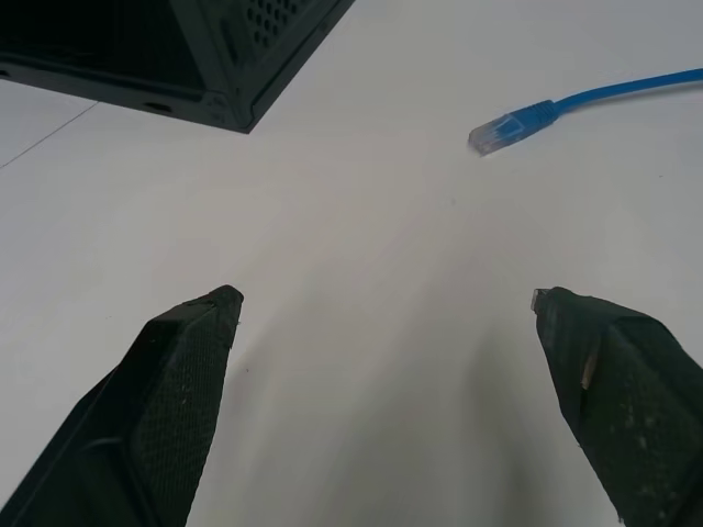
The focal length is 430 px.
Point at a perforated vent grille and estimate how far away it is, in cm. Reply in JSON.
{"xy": [174, 433], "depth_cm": 6.7}
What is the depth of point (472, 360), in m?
0.138
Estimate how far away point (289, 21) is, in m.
0.225
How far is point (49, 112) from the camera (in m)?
0.254
